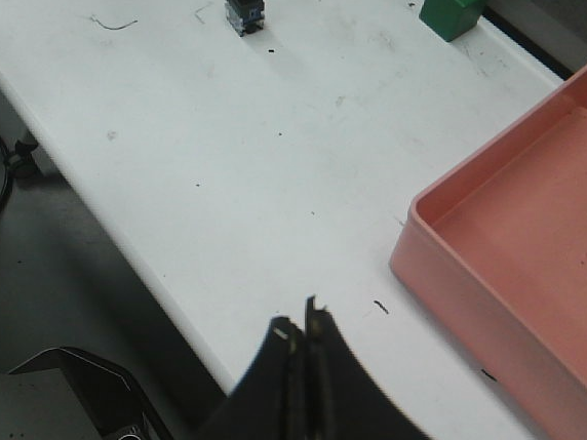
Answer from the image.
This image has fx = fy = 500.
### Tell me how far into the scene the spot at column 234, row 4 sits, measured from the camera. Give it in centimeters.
roughly 51.7 centimeters

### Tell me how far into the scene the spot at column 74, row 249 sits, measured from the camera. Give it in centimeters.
roughly 116.3 centimeters

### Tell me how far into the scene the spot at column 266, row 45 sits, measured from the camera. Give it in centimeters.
roughly 53.7 centimeters

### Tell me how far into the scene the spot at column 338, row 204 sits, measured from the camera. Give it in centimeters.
roughly 46.0 centimeters

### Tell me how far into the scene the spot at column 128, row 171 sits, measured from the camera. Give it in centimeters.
roughly 45.0 centimeters

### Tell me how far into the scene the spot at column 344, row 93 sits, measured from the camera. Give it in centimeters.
roughly 51.9 centimeters

